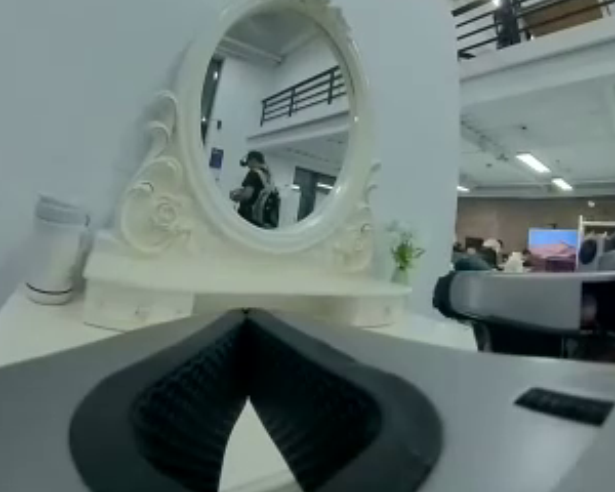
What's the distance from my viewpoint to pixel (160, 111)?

Around 50.8 cm

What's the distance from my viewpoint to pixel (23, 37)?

Around 35.1 cm

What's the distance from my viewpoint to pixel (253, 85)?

Around 67.8 cm

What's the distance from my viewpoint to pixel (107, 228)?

Around 54.0 cm

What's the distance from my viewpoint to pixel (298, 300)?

Around 72.7 cm

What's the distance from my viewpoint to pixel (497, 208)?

Around 666.6 cm

